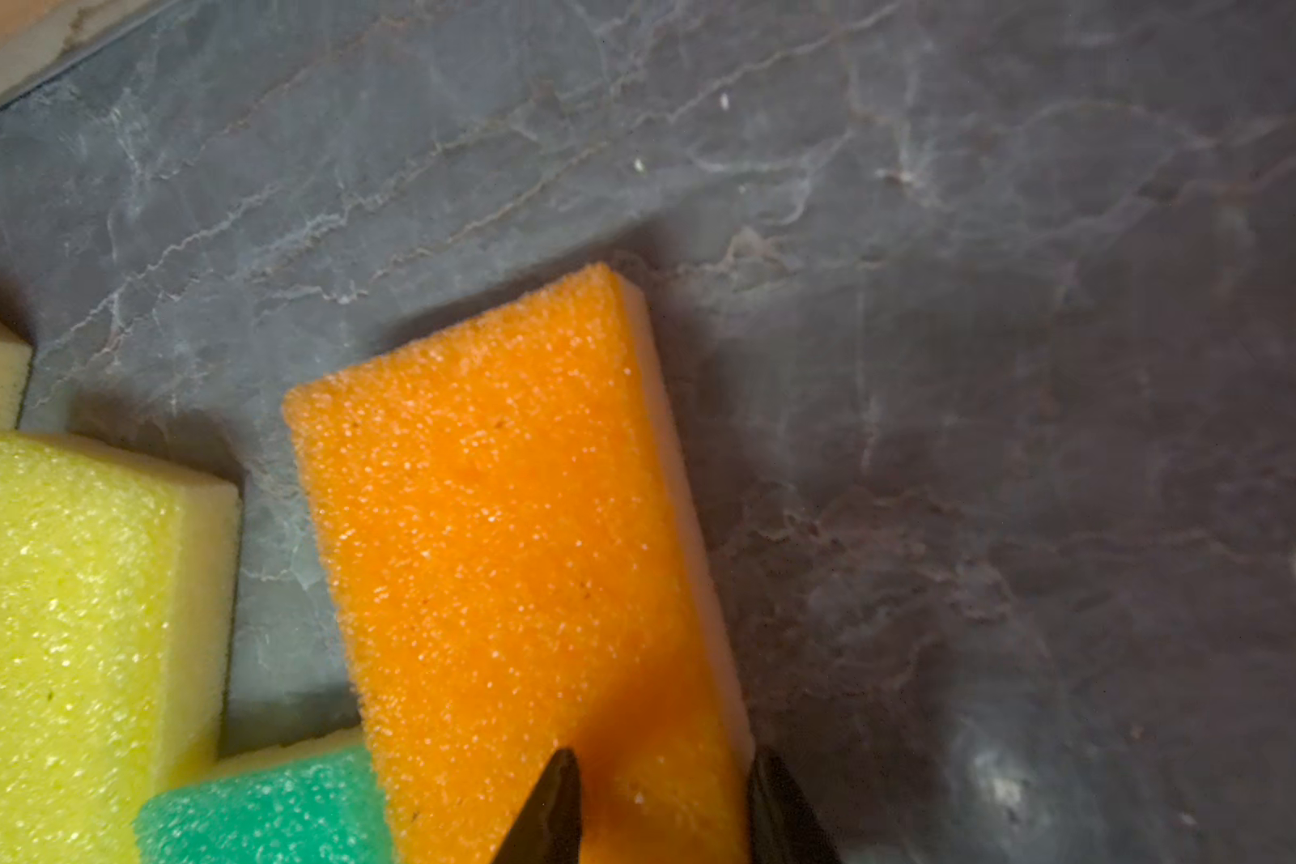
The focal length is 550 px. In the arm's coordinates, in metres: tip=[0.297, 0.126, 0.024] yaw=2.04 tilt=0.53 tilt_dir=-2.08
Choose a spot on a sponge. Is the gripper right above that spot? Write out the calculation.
Sponge: at (490, 460)
Going straight down, the gripper lands at: (650, 783)
Offset right in the picture ~ -0.025 m
Offset up in the picture ~ 0.052 m
Picture right, in the arm's axes = (cos(yaw), sin(yaw)) = (cos(2.04), sin(2.04)) = (-0.452, 0.892)
Picture up, in the arm's axes = (-sin(yaw), cos(yaw)) = (-0.892, -0.452)
Move = offset right * picture right + offset up * picture up = -0.025 * (-0.452, 0.892) + 0.052 * (-0.892, -0.452) = (-0.035, -0.046) m
Goal = tip + move = (0.297, 0.126) + (-0.035, -0.046) = (0.262, 0.080) m
Distance to move = sqrt((-0.035)**2 + (-0.046)**2) = 0.058 m
Lined up (within 0.02 m)? 0.058 >= 0.02, so no
